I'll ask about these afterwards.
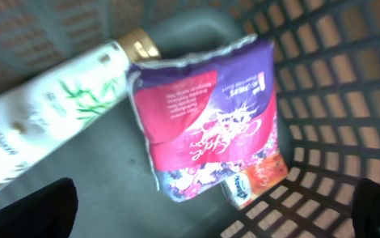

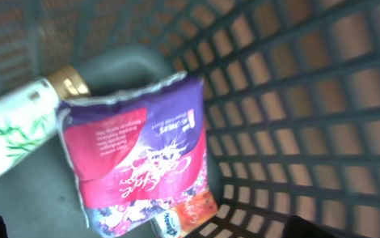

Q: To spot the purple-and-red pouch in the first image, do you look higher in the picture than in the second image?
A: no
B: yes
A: B
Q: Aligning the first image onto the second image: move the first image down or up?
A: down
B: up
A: A
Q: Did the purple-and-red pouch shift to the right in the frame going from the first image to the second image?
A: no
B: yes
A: A
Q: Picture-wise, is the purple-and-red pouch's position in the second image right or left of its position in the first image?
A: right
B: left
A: B
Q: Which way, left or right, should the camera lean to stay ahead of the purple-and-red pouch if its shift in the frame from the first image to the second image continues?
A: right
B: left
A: B
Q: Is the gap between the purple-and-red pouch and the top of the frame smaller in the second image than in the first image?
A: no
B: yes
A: A
